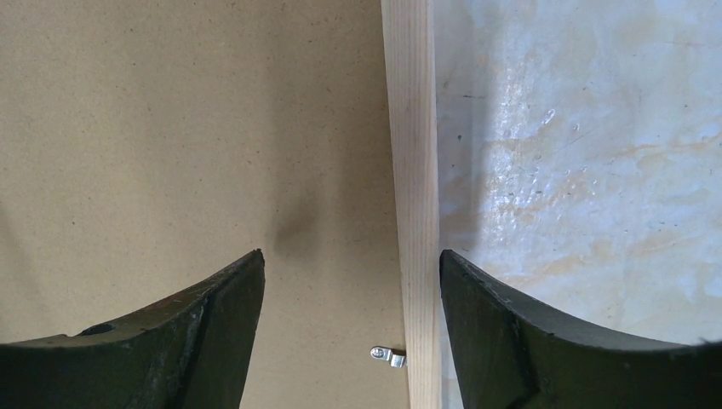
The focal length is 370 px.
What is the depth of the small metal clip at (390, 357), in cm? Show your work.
True size ≈ 1.8 cm
Edges: (371, 352), (405, 361)
Size in the image = sqrt((405 - 371)^2 + (361 - 352)^2) = 35 px
Depth = focal length * true size / size in the image = 370 * 1.8 / 35 = 19.0 cm
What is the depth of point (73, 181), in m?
0.172
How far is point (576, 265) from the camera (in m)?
0.154
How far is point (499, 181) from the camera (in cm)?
14.4
